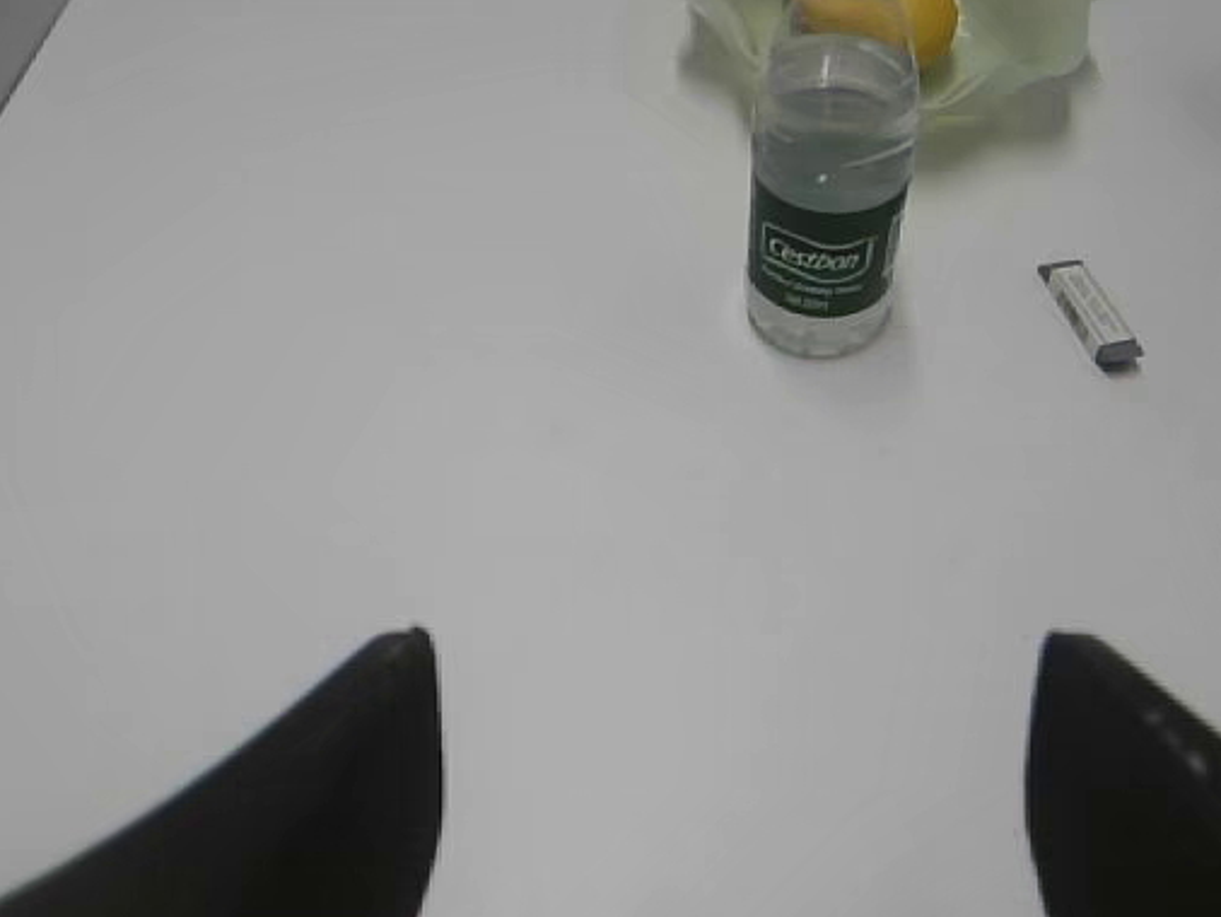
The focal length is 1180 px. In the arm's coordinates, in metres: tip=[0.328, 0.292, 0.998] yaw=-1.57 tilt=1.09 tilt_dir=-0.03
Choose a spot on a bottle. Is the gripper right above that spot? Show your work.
Bottle: at (836, 114)
Where the gripper would land: below the picture
Error right in the picture ≈ 0.046 m
Error up in the picture ≈ 0.282 m
Picture right, in the arm's axes = (cos(yaw), sin(yaw)) = (cos(-1.57), sin(-1.57)) = (0.001, -1.000)
Picture up, in the arm's axes = (-sin(yaw), cos(yaw)) = (1.000, 0.001)
Move = error right × picture right + error up × picture up = 0.046 × (0.001, -1.000) + 0.282 × (1.000, 0.001) = (0.282, -0.046) m
Goal = tip + move = (0.328, 0.292) + (0.282, -0.046) = (0.610, 0.246) m
Distance to move = √(0.282² + (-0.046)²) = 0.286 m
Lined up (within 0.02 m)? 0.286 ≥ 0.02, so no
